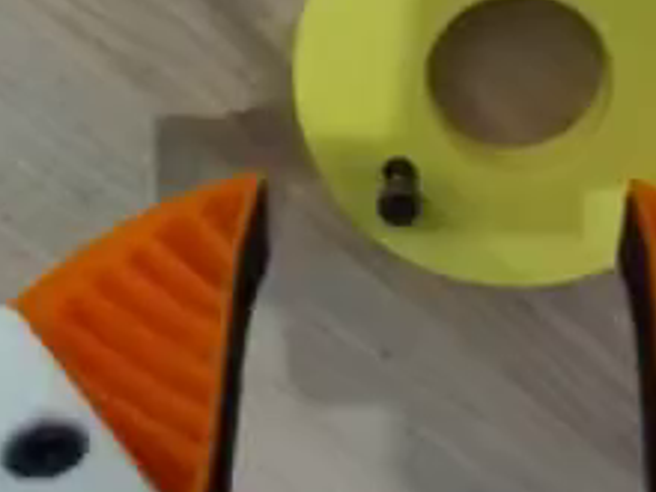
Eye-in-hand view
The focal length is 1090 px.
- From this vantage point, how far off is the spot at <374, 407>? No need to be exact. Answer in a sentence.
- The distance from the camera to the spot at <374, 407> is 27 cm.
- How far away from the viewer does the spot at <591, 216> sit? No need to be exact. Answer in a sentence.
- The z-distance from the camera to the spot at <591, 216> is 23 cm.
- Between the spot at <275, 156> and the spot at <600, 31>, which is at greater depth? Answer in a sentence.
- Out of the spot at <275, 156> and the spot at <600, 31>, the one further from the camera is the spot at <275, 156>.
